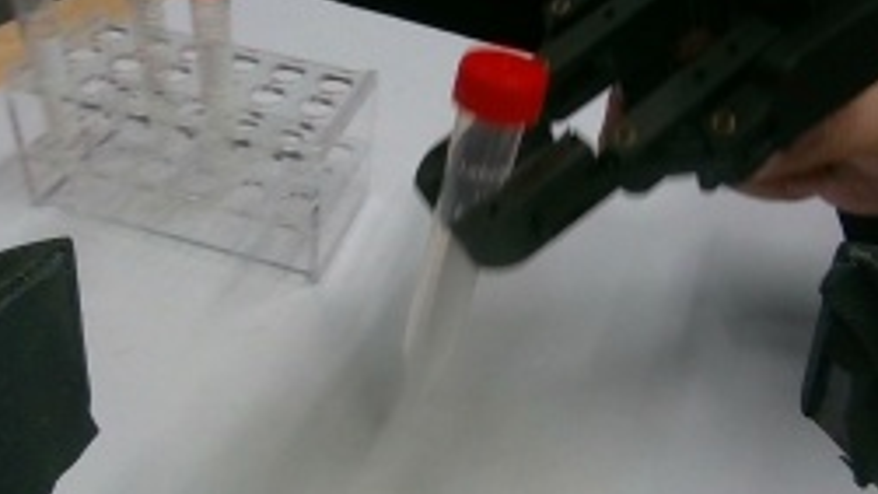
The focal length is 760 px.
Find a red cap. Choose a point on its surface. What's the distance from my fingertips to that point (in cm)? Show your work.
Where the fingertips would meet: pixel (439, 293), depth ≈ 11.4 cm
Red cap: pixel (501, 89), depth ≈ 17.3 cm
Forward = object depth − fingertip depth = 17.3 − 11.4 = 5.9 cm
Right of the fingertips ≈ 1.9 cm
Down from the fingertips ≈ -4.2 cm
Straight-line distance = √(forward² + right² + down²) = √(5.9² + 1.9² + (-4.2)²) = 7.5 cm
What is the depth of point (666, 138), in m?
0.182
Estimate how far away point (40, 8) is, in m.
0.320
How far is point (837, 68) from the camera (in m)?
0.176
